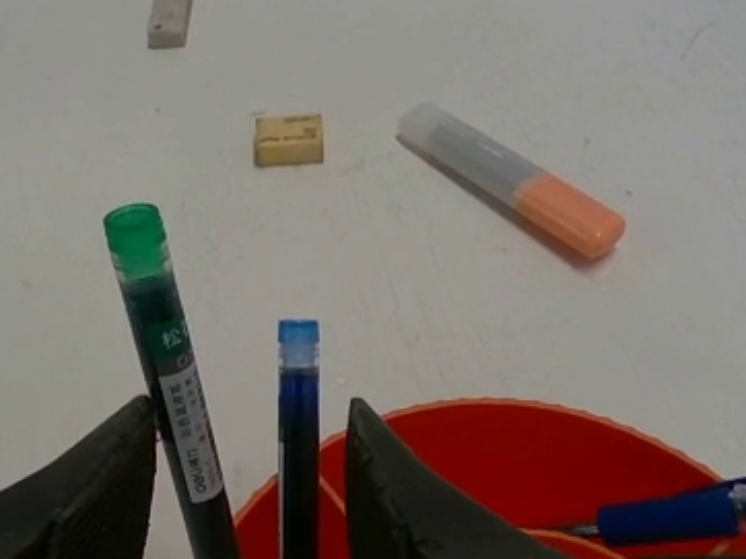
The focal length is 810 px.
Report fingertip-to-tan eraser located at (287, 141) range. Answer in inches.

around 10.3 inches

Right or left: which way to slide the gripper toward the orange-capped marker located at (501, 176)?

right

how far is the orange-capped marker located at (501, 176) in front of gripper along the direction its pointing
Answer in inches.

around 7.8 inches

